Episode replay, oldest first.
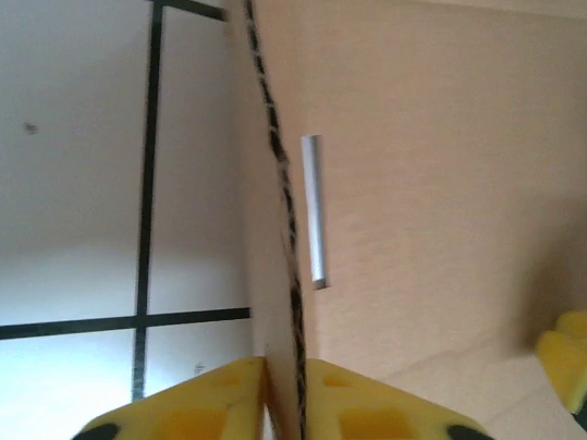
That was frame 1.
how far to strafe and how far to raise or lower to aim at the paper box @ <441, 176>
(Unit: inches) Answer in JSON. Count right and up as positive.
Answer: {"right_in": 2.9, "up_in": 0.1}
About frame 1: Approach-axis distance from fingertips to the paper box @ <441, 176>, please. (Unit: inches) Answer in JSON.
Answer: {"value_in": 4.6}
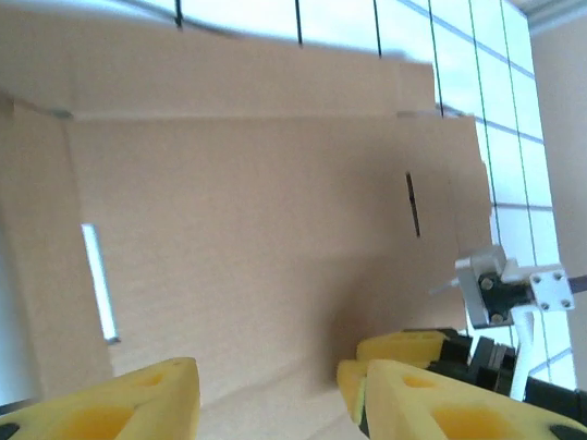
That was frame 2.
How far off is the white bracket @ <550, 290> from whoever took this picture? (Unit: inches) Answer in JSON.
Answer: {"value_in": 8.2}
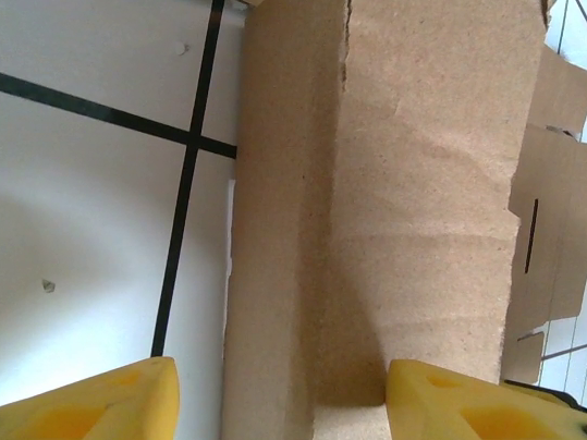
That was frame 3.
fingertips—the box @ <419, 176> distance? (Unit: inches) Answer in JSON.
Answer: {"value_in": 2.2}
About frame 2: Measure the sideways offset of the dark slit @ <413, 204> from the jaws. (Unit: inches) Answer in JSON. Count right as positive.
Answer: {"right_in": 4.8}
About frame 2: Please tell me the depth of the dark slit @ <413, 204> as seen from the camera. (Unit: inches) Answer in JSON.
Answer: {"value_in": 15.3}
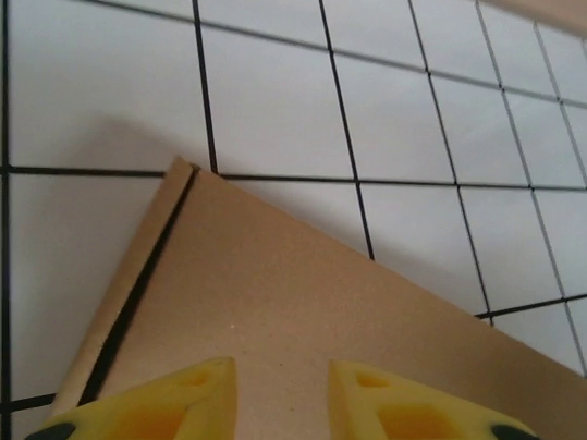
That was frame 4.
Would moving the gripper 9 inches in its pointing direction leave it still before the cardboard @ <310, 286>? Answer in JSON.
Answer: {"value": false}
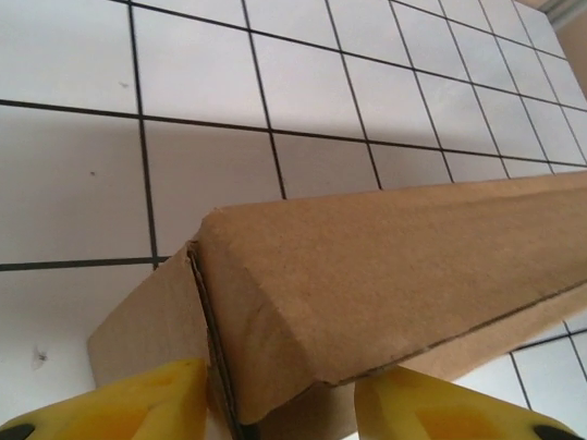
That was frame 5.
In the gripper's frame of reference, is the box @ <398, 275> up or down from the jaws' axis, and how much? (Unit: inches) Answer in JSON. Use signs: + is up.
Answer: {"up_in": 0.7}
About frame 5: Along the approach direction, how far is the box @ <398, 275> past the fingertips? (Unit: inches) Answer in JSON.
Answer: {"value_in": 0.6}
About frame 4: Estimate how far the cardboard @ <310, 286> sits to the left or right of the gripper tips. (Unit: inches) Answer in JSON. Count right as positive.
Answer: {"right_in": 0.6}
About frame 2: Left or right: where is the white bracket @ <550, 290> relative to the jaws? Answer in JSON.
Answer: {"value": "right"}
